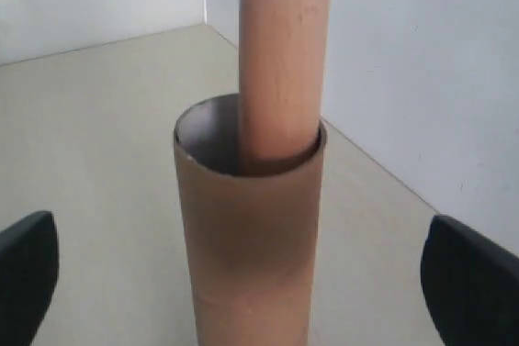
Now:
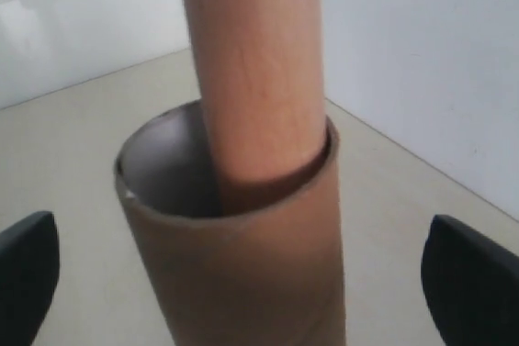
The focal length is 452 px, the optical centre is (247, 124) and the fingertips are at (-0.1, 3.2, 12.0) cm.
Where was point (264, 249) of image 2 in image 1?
[276, 202]
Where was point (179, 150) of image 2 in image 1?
[211, 130]
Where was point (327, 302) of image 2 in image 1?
[307, 248]
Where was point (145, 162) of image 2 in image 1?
[190, 135]
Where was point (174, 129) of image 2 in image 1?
[208, 115]
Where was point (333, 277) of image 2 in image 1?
[313, 231]
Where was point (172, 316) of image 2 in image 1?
[201, 245]
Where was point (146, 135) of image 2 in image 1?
[190, 116]
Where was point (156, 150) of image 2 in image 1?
[196, 128]
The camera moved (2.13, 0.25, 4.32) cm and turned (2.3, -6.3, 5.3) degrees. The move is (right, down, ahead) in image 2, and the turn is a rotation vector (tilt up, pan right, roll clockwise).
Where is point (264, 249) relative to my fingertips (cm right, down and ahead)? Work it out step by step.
In image 1: (276, 202)
Lens distortion: small
Without the rotation = (276, 202) rotated by (-2.3, 6.3, -5.3) degrees = (335, 217)
Disparity in x = 335 - 264 = 71 px
Pixels from centre = 335 - 247 = 88 px
Depth = (focal length * move right - pixels from centre * move ahead) / disparity = (452 * 2.13 - 88 * 4.32) / 71 = (962.76 - 380.16) / 71 = 582.6 / 71 = 8.2 cm
Right of the camera = (x - centre x) * depth / focal length = (264 - 247) * 8.2 / 452 = 0.3 cm
Down from the camera = (y - centre y) * depth / focal length = (249 - 124) * 8.2 / 452 = 2.3 cm
Offset = (right, down, depth) - fingertips = (0.3, 2.3, 8.2) - (-0.1, 3.2, 12.0) = (0.4, -0.9, -3.8) cm
Is that point where the fingertips would close? no
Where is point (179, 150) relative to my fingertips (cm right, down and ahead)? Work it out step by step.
In image 1: (211, 130)
Lens distortion: small
Without the rotation = (211, 130) rotated by (-2.3, 6.3, -5.3) degrees = (262, 149)
Disparity in x = 262 - 179 = 83 px
Pixels from centre = 262 - 247 = 15 px
Depth = (focal length * move right - pixels from centre * move ahead) / disparity = (452 * 2.13 - 15 * 4.32) / 83 = (962.76 - 64.8) / 83 = 897.96 / 83 = 10.8 cm
Right of the camera = (x - centre x) * depth / focal length = (179 - 247) * 10.8 / 452 = -1.6 cm
Down from the camera = (y - centre y) * depth / focal length = (150 - 124) * 10.8 / 452 = 0.6 cm
Offset = (right, down, depth) - fingertips = (-1.6, 0.6, 10.8) - (-0.1, 3.2, 12.0) = (-1.5, -2.6, -1.2) cm
Is that point where the fingertips would close? no
